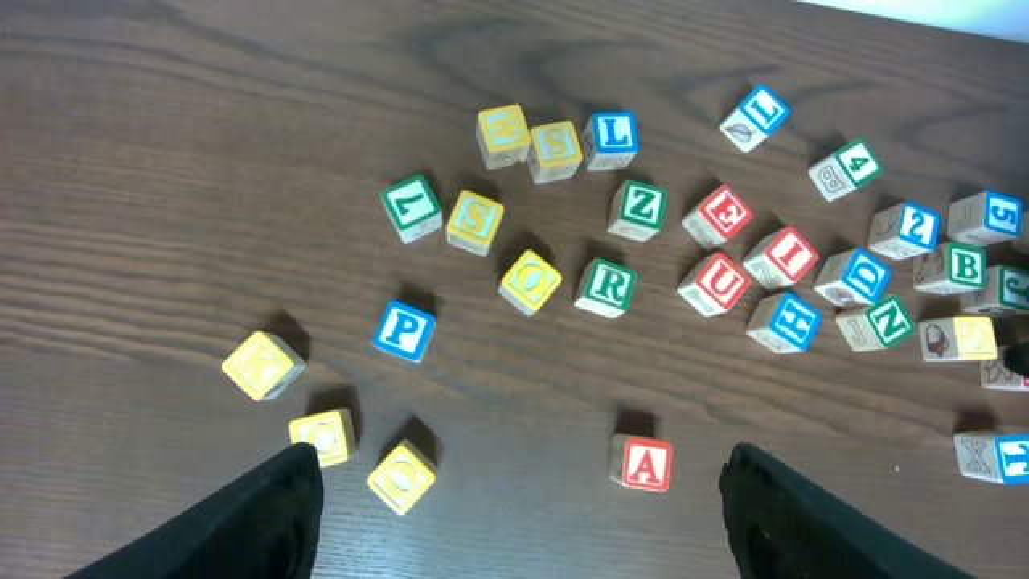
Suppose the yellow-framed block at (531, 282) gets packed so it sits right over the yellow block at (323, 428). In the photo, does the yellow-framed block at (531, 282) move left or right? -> Left
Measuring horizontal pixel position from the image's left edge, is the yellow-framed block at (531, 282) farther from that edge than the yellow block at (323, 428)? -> Yes
